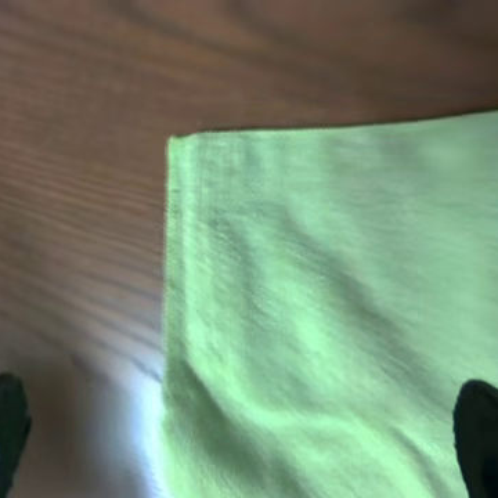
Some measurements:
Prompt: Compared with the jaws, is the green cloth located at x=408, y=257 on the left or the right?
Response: right

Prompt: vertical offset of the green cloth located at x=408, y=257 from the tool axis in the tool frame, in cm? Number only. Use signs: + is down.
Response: 3.1

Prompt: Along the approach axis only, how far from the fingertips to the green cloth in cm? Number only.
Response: 14.0

